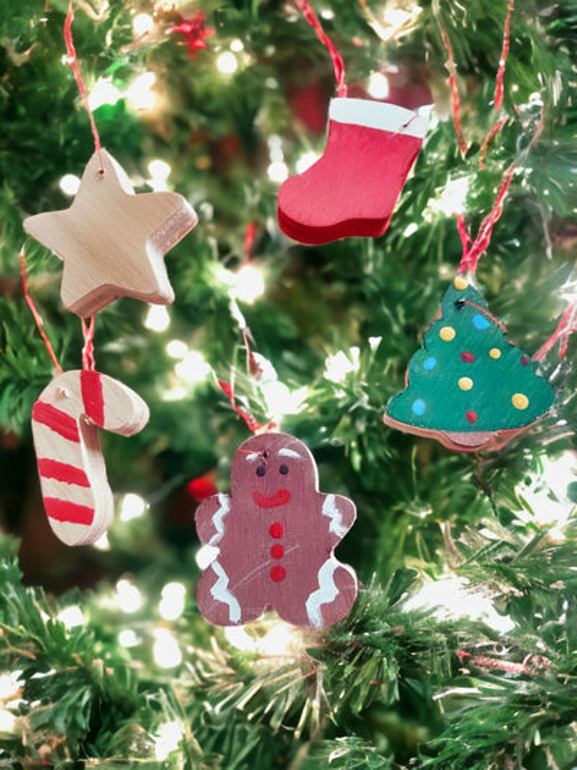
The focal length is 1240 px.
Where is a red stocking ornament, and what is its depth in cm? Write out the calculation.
Location: (352, 173)
Endpoints: (299, 240), (404, 108)
Size in pixels = sqrt((404 - 299)^2 + (240 - 108)^2) = 169 px
Actual size ≈ 6.6 cm
Depth = focal length * actual size / size in pixels = 1240 * 6.6 / 169 = 48.4 cm
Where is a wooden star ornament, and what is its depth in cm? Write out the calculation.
Location: (113, 238)
Endpoints: (61, 294), (159, 192)
Size in pixels = sqrt((159 - 61)^2 + (294 - 192)^2) = 141 px
Actual size ≈ 5.7 cm
Depth = focal length * actual size / size in pixels = 1240 * 5.7 / 141 = 50.1 cm
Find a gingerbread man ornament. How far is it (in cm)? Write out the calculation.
Location: (276, 540)
Endpoints: (270, 433), (283, 619)
Size in pixels = sqrt((283 - 270)^2 + (619 - 433)^2) = 186 px
Actual size ≈ 7.4 cm
Depth = focal length * actual size / size in pixels = 1240 * 7.4 / 186 = 49.3 cm
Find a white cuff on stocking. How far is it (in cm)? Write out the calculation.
Location: (378, 116)
Endpoints: (329, 107), (427, 126)
Size in pixels = sqrt((427 - 329)^2 + (126 - 107)^2) = 100 px
Actual size ≈ 3.9 cm
Depth = focal length * actual size / size in pixels = 1240 * 3.9 / 100 = 48.4 cm
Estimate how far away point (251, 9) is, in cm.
57.8
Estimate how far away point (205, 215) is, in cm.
61.7
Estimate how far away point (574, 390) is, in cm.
49.9
